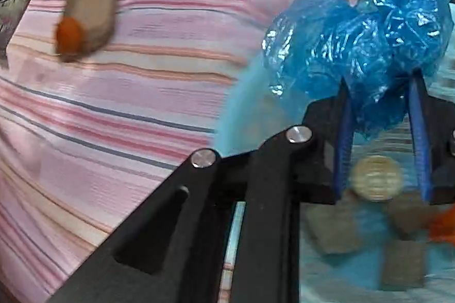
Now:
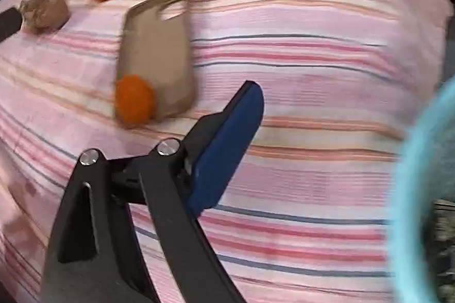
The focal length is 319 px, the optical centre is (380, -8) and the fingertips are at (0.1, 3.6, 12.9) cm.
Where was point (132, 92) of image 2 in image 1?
[67, 30]
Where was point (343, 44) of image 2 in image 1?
out of view
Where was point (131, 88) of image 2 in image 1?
[67, 28]
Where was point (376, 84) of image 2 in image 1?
[241, 25]
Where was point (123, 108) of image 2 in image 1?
[61, 46]
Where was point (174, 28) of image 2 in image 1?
out of view
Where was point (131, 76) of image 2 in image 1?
[68, 21]
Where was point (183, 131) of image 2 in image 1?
[100, 60]
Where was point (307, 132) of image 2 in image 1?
[180, 58]
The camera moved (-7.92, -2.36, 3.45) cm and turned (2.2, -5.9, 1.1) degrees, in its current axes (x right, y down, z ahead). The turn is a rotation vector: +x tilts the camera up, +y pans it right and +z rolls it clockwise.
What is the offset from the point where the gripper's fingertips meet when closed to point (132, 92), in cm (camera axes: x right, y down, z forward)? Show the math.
Match in image 1: (67, 30)
Lens distortion: too large to triangulate
Depth ≈ 15.6 cm
Right of the camera ≈ -16.4 cm
Down from the camera ≈ 6.7 cm
From the fingertips = (right, down, depth) - fingertips = (-16.4, 6.7, 15.6) - (0.1, 3.6, 12.9) = (-16.5, 3.1, 2.7) cm
Between the fingers? no
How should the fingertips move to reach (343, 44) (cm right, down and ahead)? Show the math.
Match in image 1: out of view, so can't triangulate
Depth ≈ 22.5 cm
Right of the camera = (x - centre x) × depth / focal length = (343 - 380) × 22.5 / 319 = -2.6 cm
Down from the camera = (y - centre y) × depth / focal length = (44 - (-8)) × 22.5 / 319 = 3.7 cm
From the fingertips = (right, down, depth) - fingertips = (-2.6, 3.7, 22.5) - (0.1, 3.6, 12.9) = (-2.7, 0.1, 9.6) cm
Between the fingers? no
